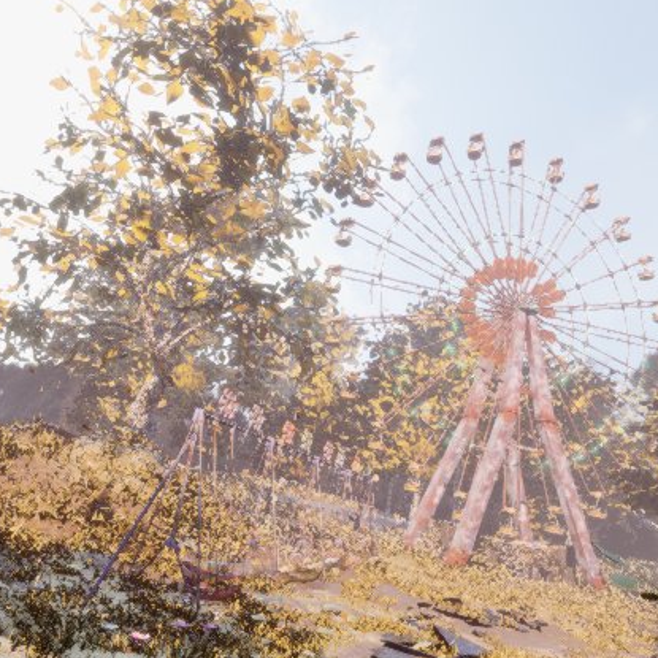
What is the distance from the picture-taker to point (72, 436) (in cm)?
3092

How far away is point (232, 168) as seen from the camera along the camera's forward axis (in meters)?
26.0

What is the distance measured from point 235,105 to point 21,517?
23385mm

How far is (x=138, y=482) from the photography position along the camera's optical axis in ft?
84.4

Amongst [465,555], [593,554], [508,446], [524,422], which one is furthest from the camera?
[524,422]

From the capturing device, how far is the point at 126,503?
24281 mm

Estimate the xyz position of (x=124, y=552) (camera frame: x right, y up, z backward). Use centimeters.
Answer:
(-912, -995, -2100)

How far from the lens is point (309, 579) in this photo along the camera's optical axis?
23874 mm

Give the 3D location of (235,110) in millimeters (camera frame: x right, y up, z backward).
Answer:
(-5034, 11278, -26562)

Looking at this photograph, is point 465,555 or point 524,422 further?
point 524,422

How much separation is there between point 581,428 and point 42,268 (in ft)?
267

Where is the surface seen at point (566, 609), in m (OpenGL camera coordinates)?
(13.44, -16.29, -30.44)

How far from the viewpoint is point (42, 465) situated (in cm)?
2475

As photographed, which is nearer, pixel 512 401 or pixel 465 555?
pixel 465 555

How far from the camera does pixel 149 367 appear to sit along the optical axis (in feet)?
181

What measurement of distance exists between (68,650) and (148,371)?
51312mm

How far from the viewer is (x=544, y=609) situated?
99.2 ft

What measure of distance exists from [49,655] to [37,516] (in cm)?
1881

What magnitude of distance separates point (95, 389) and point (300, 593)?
164 feet

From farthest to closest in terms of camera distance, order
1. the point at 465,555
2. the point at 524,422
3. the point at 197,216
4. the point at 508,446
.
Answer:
the point at 524,422 > the point at 508,446 > the point at 465,555 > the point at 197,216

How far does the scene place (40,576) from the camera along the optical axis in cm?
1330

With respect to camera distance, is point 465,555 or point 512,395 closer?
point 465,555

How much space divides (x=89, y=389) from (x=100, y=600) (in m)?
54.7
